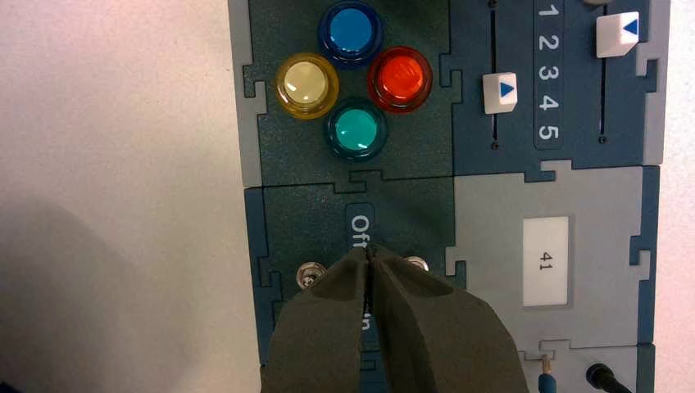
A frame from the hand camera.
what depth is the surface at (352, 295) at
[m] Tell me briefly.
I'd say 0.090 m.
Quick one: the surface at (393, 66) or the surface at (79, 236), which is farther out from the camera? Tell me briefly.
The surface at (79, 236) is the more distant one.
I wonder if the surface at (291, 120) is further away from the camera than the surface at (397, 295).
yep
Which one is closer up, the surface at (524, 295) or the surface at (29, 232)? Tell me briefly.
Looks like the surface at (524, 295).
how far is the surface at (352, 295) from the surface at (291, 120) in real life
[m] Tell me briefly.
Close to 0.114 m.
